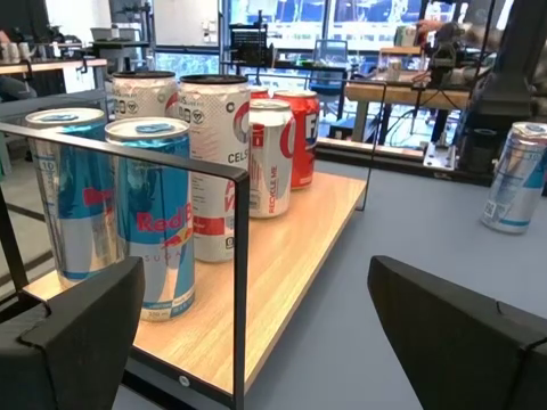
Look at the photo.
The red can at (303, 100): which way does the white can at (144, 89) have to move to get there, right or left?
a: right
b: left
a
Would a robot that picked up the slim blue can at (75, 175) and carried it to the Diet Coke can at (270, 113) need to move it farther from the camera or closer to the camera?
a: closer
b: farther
b
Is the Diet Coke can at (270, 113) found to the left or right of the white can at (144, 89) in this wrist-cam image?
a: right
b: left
a
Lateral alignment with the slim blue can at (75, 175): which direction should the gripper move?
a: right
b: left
b
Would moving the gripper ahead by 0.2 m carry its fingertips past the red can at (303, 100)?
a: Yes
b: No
b
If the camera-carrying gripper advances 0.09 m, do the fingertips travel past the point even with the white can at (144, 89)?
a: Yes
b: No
b
